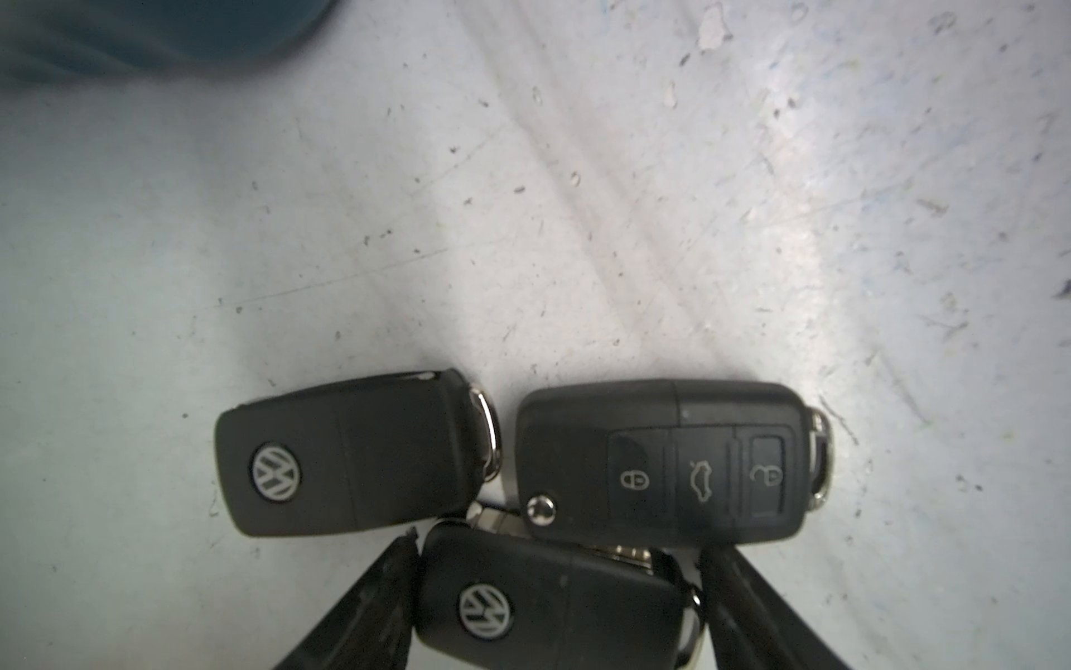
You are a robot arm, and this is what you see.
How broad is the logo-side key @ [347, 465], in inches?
Approximately 1.3 inches
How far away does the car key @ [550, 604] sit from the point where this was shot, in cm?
Approximately 8.1 centimeters
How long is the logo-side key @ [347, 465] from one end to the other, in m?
Approximately 0.063 meters
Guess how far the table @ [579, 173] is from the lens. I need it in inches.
Approximately 3.5 inches
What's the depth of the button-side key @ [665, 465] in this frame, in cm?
Approximately 7.7 centimeters
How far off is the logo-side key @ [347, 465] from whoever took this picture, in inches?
Approximately 3.3 inches
